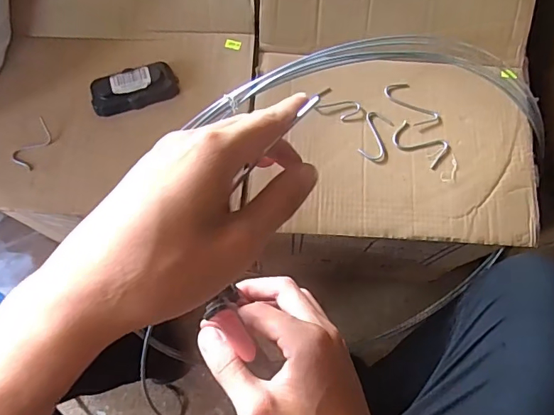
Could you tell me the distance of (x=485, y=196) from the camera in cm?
56.2

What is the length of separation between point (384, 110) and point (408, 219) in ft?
0.505

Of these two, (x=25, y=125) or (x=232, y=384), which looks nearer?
(x=232, y=384)

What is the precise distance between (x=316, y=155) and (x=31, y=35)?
42.7cm

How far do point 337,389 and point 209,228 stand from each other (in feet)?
0.476

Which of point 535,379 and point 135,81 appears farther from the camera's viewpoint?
point 135,81

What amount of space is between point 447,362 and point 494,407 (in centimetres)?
6.5

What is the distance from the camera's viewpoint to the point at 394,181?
56.9 cm

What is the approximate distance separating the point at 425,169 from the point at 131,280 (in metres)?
0.463

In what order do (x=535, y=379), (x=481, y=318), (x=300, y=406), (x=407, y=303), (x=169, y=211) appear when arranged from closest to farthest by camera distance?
(x=169, y=211) < (x=300, y=406) < (x=535, y=379) < (x=481, y=318) < (x=407, y=303)

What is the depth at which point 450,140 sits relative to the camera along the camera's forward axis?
0.590 m

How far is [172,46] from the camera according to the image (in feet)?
2.063

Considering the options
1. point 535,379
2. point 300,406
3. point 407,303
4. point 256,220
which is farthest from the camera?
point 407,303

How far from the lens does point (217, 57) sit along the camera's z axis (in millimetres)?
623

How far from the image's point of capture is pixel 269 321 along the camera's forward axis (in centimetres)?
30.2

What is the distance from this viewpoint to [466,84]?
0.614 m

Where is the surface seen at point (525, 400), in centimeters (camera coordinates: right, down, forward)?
(23.0, 17.9, 42.0)

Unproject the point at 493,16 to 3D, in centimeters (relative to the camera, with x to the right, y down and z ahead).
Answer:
(29.5, -26.0, 60.6)

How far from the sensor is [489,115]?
0.599 m

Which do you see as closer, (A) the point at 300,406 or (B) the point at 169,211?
(B) the point at 169,211

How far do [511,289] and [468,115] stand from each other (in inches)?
9.42

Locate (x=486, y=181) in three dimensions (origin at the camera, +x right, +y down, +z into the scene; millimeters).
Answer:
(263, -32, 566)

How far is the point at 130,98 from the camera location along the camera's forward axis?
58.7 centimetres
